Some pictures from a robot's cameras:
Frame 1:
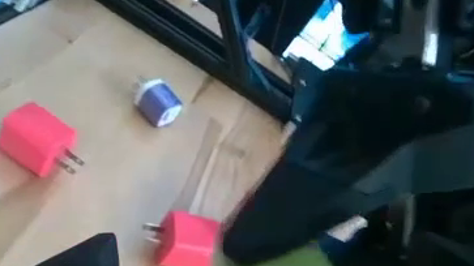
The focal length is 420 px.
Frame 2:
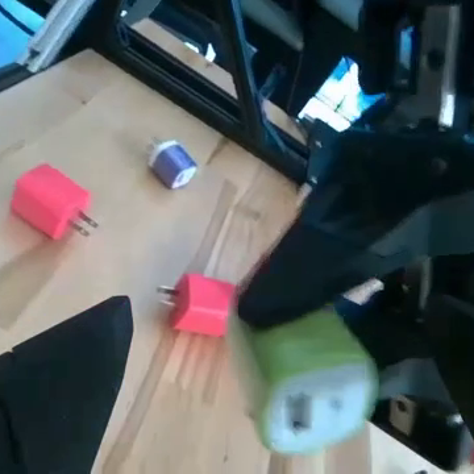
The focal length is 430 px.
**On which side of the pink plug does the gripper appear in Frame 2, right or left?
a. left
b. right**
b

